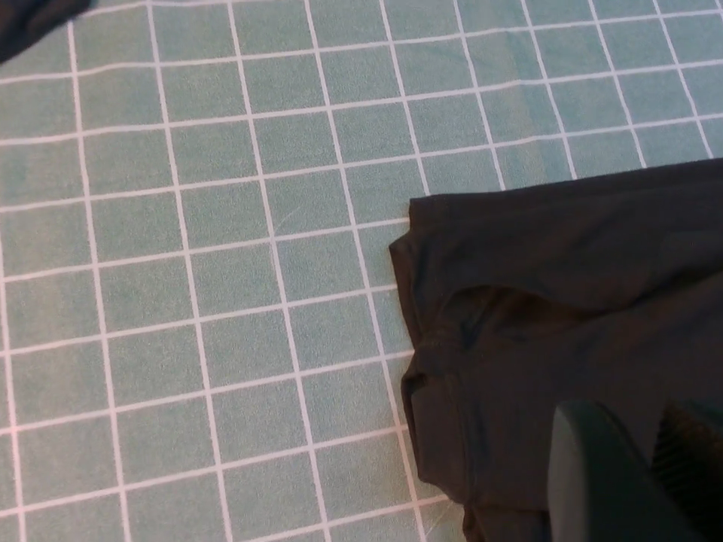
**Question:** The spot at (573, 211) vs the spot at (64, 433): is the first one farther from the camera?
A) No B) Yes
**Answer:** B

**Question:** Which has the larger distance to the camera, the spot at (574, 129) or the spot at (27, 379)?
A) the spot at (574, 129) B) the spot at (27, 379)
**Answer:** A

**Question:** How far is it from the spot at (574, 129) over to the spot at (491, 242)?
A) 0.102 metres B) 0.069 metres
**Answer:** A

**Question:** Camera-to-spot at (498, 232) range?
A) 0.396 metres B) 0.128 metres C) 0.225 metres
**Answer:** A

